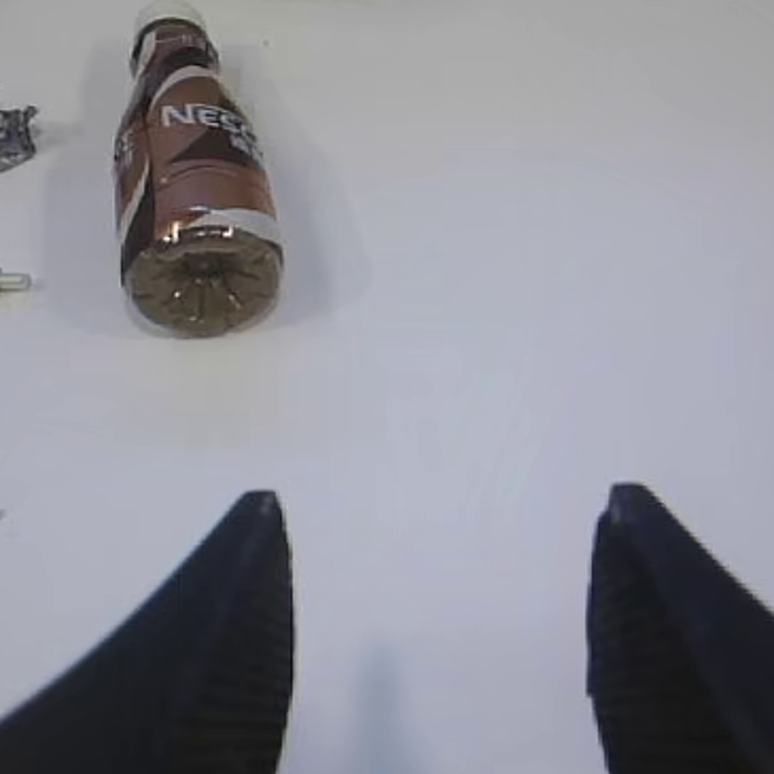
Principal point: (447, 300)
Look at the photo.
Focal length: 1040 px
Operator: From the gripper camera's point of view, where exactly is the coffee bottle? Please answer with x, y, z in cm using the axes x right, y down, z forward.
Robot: (-8.8, -3.4, 36.3)
